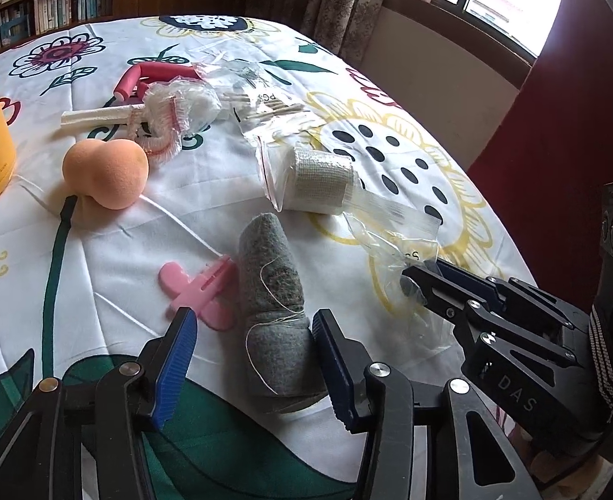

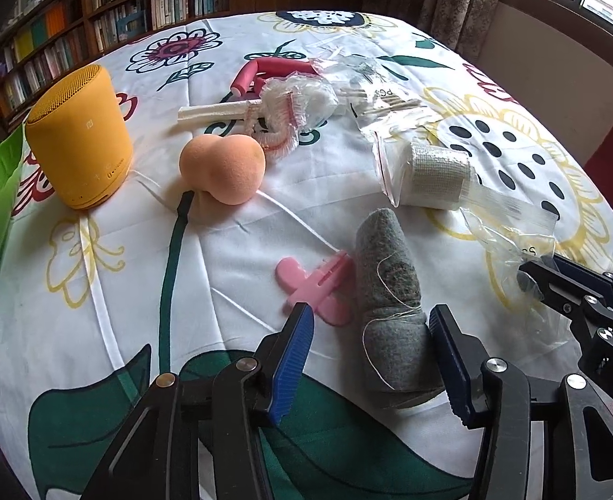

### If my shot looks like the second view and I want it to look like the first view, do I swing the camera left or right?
right

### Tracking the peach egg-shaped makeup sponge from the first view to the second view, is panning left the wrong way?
yes

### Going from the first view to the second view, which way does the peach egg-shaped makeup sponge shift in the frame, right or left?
right

